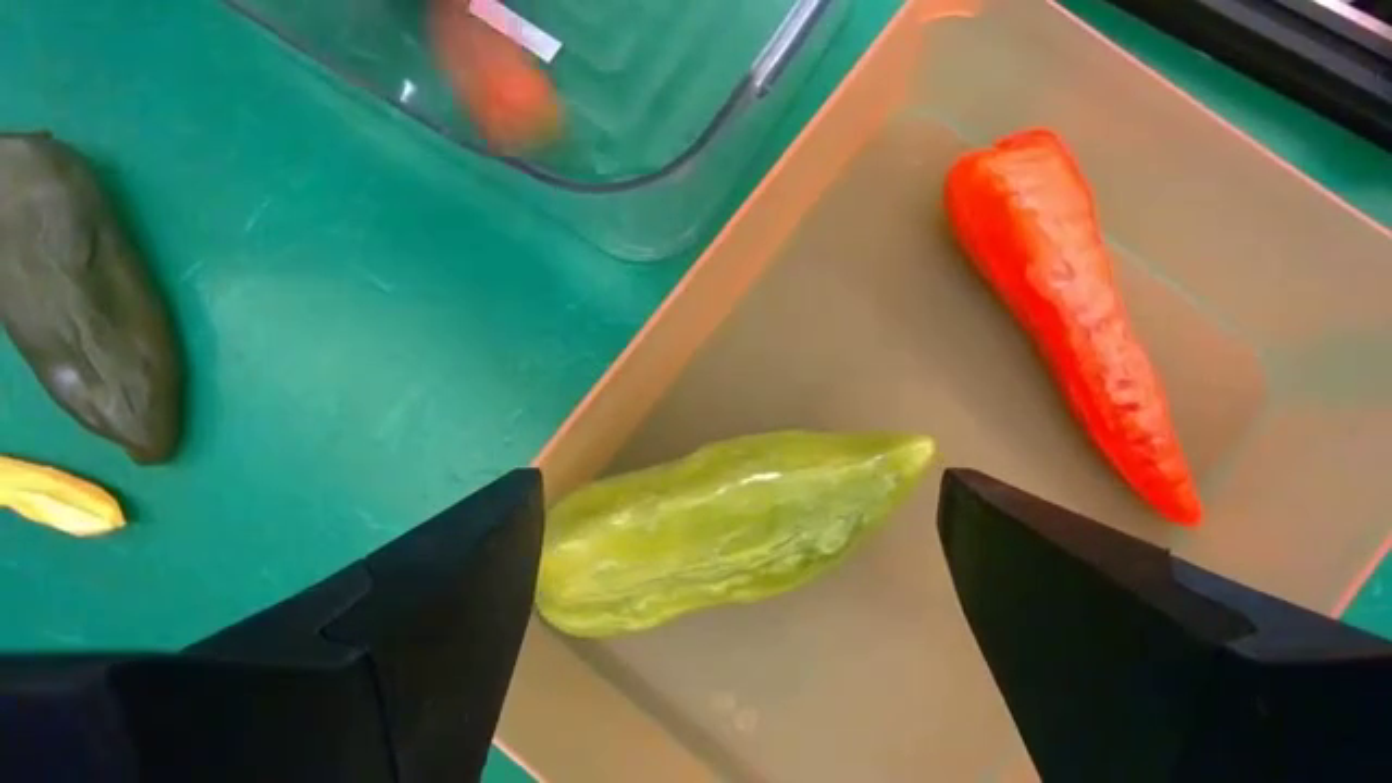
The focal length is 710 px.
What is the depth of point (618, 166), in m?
0.270
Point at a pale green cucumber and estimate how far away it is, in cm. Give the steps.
Position in the image: (729, 525)
Opposite edges: (714, 445), (755, 601)
Size in pixels = √((755 - 714)² + (601 - 445)²) = 161 px
True size ≈ 4.9 cm
Distance from the camera = focal length · true size / size in pixels = 710 · 4.9 / 161 = 21.6 cm
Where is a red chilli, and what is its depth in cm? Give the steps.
Position in the image: (1069, 320)
Opposite edges: (990, 148), (1176, 522)
Size in pixels = √((1176 - 990)² + (522 - 148)²) = 418 px
True size ≈ 13.8 cm
Distance from the camera = focal length · true size / size in pixels = 710 · 13.8 / 418 = 23.4 cm
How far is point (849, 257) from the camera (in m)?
0.258
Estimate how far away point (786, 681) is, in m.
0.247
